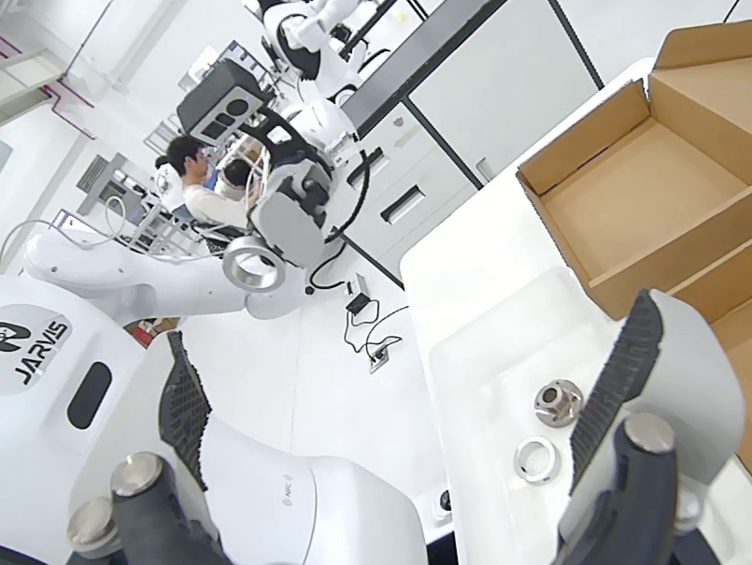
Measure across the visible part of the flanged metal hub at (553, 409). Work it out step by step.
Physical size ~ 5.5 cm
Edges: (544, 424), (571, 383)
Size in the image = sqrt((571 - 544)**2 + (424 - 383)**2) = 49 px
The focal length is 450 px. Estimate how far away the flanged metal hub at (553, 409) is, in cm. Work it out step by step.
Depth = focal length * physical size / size in the image = 450 * 5.5 / 49 = 50.5 cm
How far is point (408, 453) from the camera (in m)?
1.787
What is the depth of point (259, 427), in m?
2.908
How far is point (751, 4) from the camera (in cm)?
173.8
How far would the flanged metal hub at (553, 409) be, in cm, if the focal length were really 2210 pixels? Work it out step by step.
Depth = focal length * physical size / size in the image = 2210 * 5.5 / 49 = 248.1 cm
